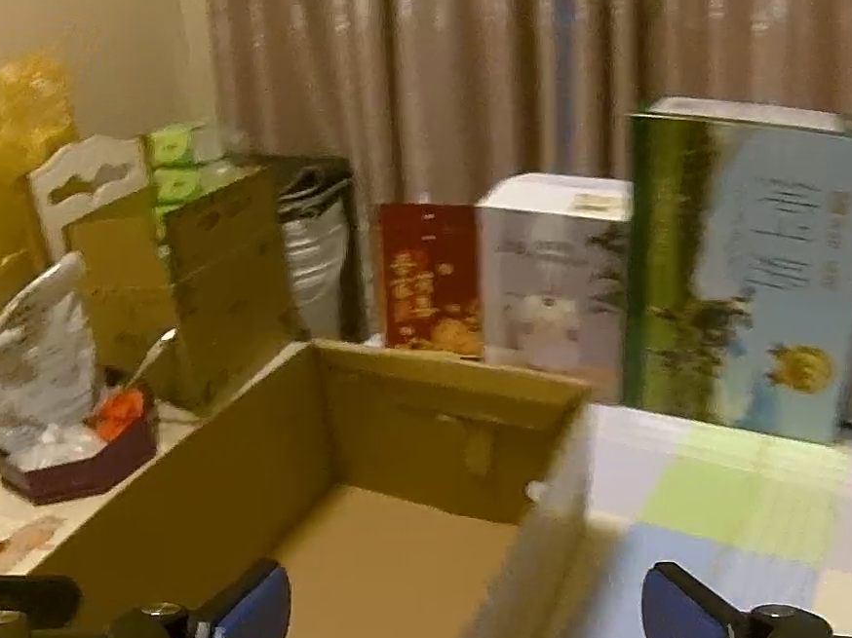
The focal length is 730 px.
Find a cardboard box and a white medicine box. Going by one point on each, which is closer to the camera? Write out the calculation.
Cardboard box: pixel (416, 492), depth ≈ 55.1 cm
White medicine box: pixel (552, 233), depth ≈ 61.3 cm
Comparison: 55.1 < 61.3
Closer to the camera: cardboard box
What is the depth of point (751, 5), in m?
1.185
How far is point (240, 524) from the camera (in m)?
0.474
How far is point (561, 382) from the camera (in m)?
0.455
